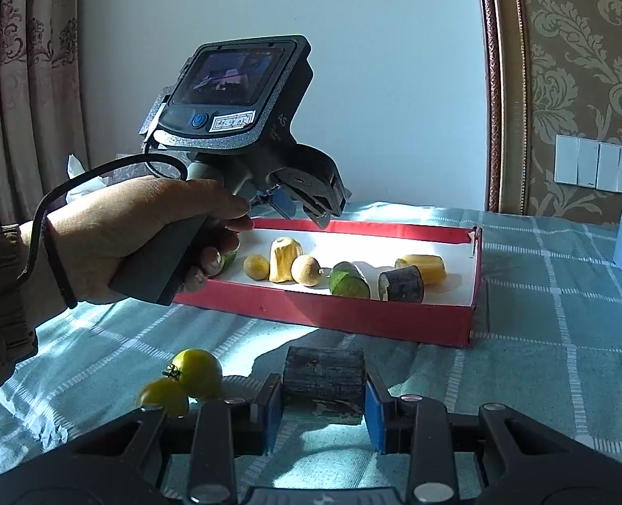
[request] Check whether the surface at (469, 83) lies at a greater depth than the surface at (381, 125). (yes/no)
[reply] no
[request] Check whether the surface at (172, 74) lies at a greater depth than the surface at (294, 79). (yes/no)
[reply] yes
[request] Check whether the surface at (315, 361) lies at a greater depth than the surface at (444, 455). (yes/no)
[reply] yes
